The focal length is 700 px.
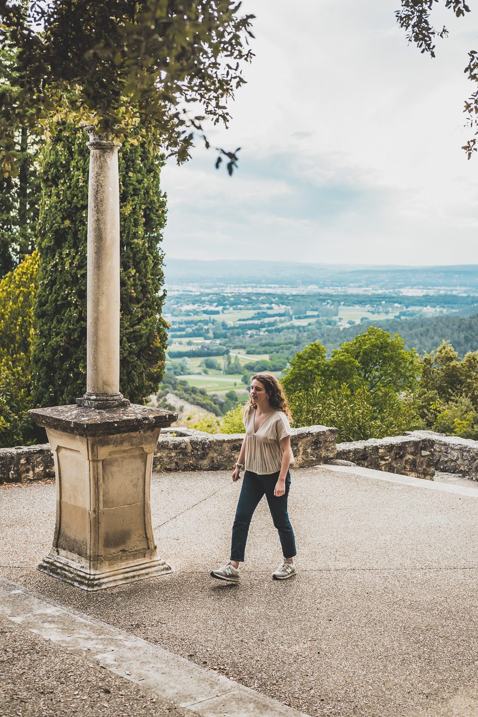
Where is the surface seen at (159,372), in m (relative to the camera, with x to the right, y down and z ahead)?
(-1.54, 0.26, 13.48)

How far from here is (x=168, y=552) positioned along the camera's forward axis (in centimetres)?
625

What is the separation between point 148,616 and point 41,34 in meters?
3.64

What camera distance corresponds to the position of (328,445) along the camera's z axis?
10.4 m

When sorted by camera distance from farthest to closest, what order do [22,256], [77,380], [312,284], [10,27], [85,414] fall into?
1. [312,284]
2. [22,256]
3. [77,380]
4. [85,414]
5. [10,27]

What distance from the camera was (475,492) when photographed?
896 cm

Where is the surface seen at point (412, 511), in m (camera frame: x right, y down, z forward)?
(1.98, 1.74, 7.97)

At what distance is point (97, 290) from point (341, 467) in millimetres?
5763

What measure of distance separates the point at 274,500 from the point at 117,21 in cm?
361

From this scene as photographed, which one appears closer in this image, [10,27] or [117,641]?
[10,27]

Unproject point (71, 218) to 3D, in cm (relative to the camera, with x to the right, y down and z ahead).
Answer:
(-303, -253, 1263)

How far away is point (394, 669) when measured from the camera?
156 inches

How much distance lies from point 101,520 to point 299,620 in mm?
1674

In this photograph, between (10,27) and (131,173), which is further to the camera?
(131,173)

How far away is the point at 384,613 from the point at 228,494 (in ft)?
12.5

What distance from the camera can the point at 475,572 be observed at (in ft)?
19.3

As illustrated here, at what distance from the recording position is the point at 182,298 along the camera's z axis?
54.7 metres

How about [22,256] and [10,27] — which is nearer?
[10,27]

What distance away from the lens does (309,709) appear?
3.49m

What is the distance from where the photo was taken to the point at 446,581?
18.4ft

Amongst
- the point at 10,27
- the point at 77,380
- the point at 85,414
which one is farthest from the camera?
the point at 77,380

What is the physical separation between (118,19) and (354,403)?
1179cm

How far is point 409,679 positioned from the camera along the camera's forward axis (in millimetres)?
3855
